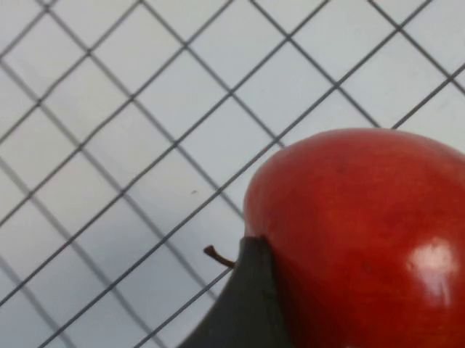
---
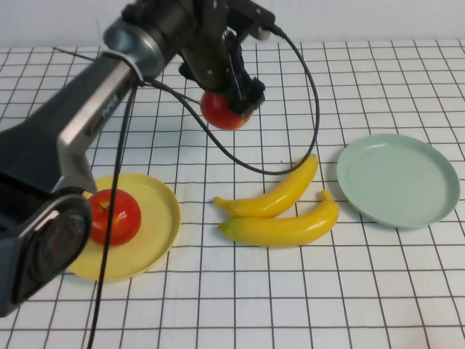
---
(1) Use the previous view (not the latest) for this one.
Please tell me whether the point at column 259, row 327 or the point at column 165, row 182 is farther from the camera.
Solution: The point at column 165, row 182
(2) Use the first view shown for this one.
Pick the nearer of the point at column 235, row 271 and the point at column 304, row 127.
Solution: The point at column 235, row 271
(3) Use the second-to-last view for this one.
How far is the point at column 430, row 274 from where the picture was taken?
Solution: Approximately 7.7 cm
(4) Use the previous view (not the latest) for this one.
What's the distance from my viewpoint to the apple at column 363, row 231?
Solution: Approximately 8.4 cm
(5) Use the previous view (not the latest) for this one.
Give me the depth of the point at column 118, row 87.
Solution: Approximately 27.3 cm
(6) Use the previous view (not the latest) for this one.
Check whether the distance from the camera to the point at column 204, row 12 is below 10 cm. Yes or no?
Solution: No
